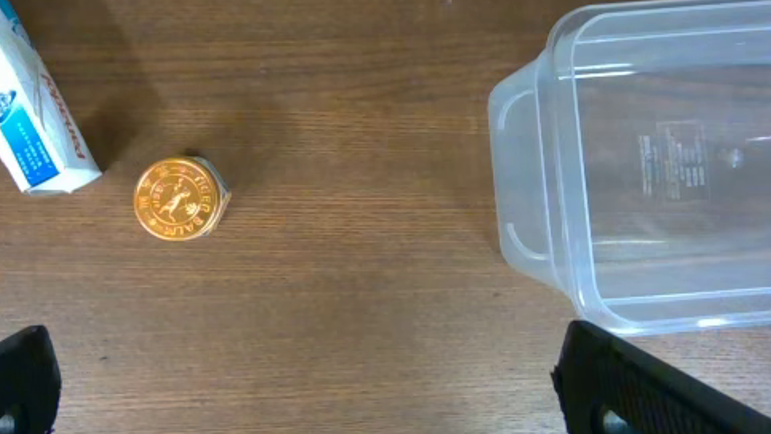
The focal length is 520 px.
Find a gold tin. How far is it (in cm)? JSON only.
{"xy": [181, 197], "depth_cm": 23.7}
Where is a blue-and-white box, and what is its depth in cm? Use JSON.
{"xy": [0, 72], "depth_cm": 24.1}
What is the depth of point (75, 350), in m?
0.28
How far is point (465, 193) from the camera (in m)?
0.30
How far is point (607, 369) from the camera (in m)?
0.08
